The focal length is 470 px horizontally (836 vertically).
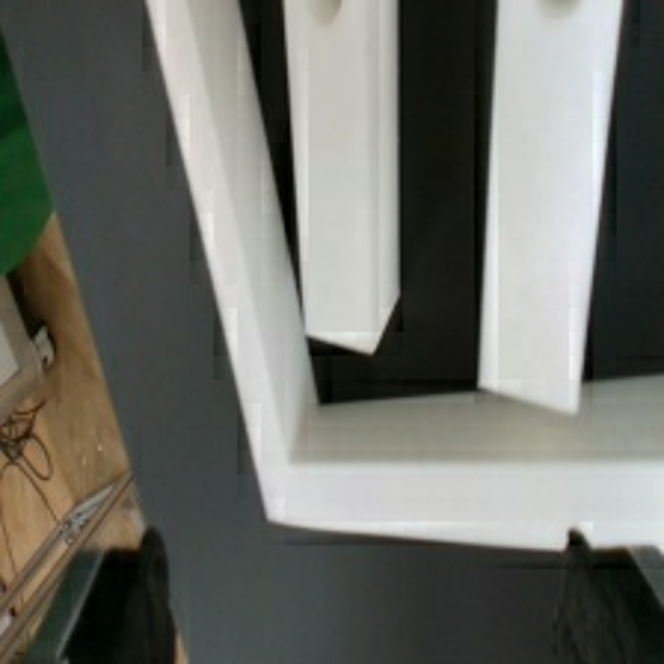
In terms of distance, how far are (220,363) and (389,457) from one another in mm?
118

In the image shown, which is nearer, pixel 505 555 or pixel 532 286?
pixel 532 286

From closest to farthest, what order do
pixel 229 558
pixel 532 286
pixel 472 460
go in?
pixel 532 286
pixel 472 460
pixel 229 558

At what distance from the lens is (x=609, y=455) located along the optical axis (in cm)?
15.4

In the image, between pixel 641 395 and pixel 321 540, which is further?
pixel 321 540

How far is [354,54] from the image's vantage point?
15.6 cm

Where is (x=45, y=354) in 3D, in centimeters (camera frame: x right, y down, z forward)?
(-132.1, 7.0, 213.6)

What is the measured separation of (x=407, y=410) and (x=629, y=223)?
0.311 ft

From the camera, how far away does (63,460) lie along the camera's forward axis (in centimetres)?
239.0

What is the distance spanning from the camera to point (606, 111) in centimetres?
12.8

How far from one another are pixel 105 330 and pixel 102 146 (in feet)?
0.257

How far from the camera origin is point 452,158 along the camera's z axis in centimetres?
18.1

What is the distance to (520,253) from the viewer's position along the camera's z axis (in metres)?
0.148

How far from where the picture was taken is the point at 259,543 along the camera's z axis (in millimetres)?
297

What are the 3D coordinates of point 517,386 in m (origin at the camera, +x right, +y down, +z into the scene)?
(0.061, 0.011, 0.159)

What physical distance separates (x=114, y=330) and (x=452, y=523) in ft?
0.773

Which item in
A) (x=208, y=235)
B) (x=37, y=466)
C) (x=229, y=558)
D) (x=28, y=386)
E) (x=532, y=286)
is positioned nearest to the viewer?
(x=532, y=286)

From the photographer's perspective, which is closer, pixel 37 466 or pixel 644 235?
pixel 644 235

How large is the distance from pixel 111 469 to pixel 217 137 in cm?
225.0

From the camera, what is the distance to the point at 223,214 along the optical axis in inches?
7.88

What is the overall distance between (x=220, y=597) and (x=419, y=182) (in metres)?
0.231

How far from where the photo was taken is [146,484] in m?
0.340

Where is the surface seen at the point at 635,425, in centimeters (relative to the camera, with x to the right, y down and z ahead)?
(10.0, 1.9, 15.7)
